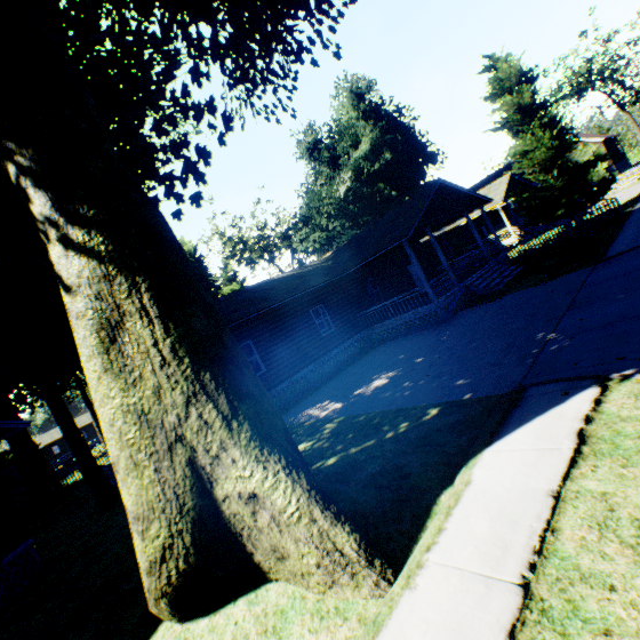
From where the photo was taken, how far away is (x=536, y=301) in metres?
13.5

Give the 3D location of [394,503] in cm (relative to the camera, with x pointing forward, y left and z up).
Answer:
(597, -118, -292)

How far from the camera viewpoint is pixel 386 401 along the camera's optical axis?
10875mm

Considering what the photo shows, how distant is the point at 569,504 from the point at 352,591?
8.82 ft

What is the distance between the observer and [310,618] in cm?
454

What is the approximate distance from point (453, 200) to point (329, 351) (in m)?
11.8

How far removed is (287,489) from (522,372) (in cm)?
602

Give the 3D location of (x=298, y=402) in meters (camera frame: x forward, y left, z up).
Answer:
(16.65, 0.99, -3.75)

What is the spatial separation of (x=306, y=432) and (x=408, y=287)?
52.6 ft

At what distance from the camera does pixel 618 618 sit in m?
3.00

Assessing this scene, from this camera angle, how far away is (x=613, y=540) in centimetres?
362

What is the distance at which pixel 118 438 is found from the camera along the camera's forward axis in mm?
5893

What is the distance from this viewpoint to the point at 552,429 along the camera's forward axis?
569cm

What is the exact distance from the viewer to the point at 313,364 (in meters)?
18.1

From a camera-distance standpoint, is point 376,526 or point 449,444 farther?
point 449,444

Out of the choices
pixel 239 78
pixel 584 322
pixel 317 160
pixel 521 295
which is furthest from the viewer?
pixel 317 160

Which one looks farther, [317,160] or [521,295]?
[317,160]

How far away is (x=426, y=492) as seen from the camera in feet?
19.2

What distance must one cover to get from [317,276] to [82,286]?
1539 cm

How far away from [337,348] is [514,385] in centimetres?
1197

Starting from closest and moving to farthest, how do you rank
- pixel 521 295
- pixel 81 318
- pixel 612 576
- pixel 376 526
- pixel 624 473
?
pixel 612 576
pixel 624 473
pixel 376 526
pixel 81 318
pixel 521 295

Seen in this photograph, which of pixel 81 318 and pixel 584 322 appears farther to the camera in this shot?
pixel 584 322

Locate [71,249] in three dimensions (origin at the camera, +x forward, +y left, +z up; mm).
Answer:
(6014, 4249, 1201)
